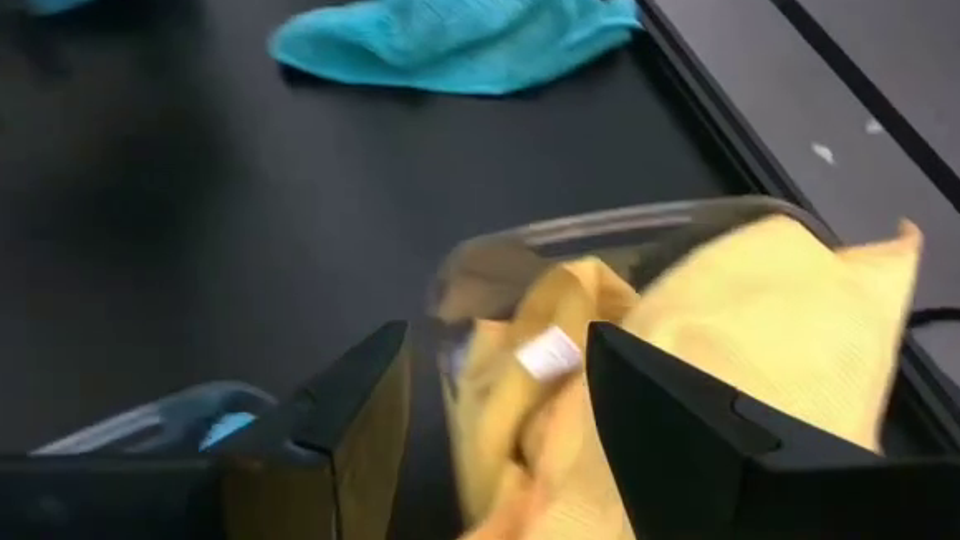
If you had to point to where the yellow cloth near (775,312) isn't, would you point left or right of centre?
left

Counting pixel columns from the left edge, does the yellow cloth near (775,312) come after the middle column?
yes

